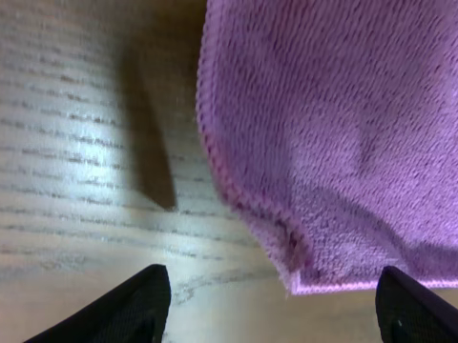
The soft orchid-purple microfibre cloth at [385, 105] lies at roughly 4.5 in from the camera.
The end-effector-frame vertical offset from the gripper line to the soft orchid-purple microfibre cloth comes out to 1.7 in up.
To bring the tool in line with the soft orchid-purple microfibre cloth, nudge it right.
